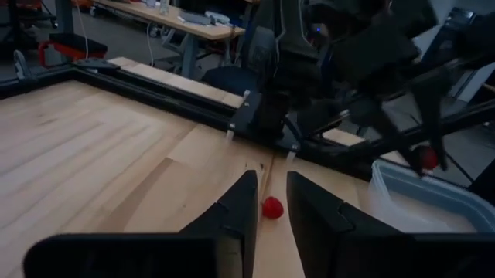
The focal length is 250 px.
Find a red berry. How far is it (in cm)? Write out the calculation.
Pixel: (272, 205)
Endpoints: (273, 197), (273, 218)
Apparent span = 218 − 197 = 21 px
Actual span ≈ 2.5 cm
Distance from the camera = focal length × actual span / apparent span = 250 × 2.5 / 21 = 29.8 cm
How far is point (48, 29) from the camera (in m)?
2.465
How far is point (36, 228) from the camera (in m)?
0.214
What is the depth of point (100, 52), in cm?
225.4
